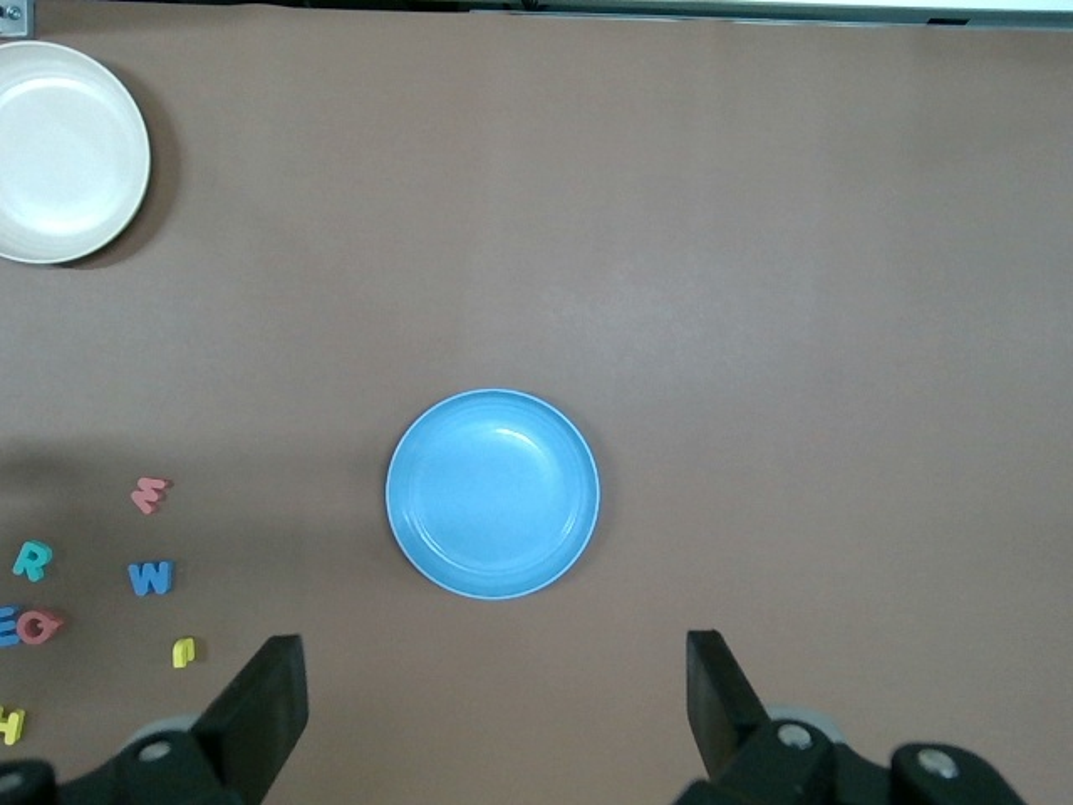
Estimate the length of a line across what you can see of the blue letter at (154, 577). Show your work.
Physical size ≈ 4.1 cm
Edges: (130, 580), (172, 576)
Apparent size = √((172 - 130)² + (580 - 576)²) = 42 px
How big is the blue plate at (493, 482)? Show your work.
Physical size ≈ 19.8 cm
Edges: (418, 569), (567, 419)
Apparent size = √((567 - 418)² + (569 - 419)²) = 211 px
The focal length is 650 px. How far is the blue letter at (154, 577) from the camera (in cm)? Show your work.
Depth = focal length × physical size / apparent size = 650 × 4.1 / 42 = 63.5 cm
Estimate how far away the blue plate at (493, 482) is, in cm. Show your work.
Depth = focal length × physical size / apparent size = 650 × 19.8 / 211 = 61.0 cm
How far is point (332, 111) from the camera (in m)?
0.612
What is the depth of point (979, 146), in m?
0.621
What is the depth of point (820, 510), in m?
0.633
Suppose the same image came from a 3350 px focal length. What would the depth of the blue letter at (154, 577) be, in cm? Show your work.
Depth = focal length × physical size / apparent size = 3350 × 4.1 / 42 = 327.0 cm
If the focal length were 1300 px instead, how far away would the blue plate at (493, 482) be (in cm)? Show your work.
Depth = focal length × physical size / apparent size = 1300 × 19.8 / 211 = 122.0 cm
